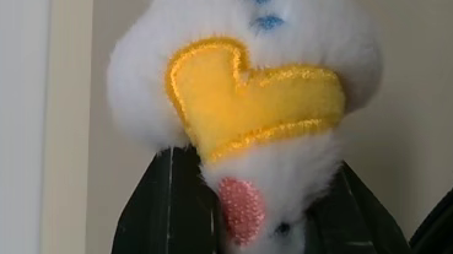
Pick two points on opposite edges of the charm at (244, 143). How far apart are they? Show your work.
True size ≈ 3.7 cm
Opposite edges: (110, 94), (331, 175)
Apparent size = √((331 − 110)² + (175 − 94)²) = 235 px
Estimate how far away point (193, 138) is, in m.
0.072
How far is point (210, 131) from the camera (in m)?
0.067
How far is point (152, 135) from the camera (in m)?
0.076
